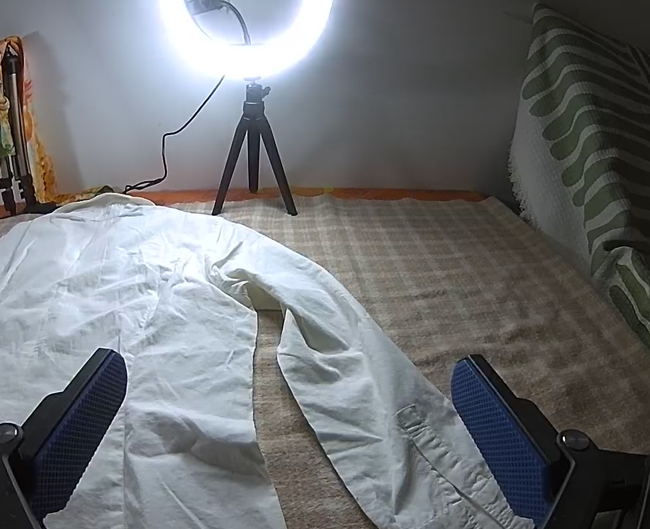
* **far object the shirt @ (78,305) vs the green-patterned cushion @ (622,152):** the green-patterned cushion
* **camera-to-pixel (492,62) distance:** 59.9 centimetres
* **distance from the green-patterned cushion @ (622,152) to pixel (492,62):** 28.0 centimetres
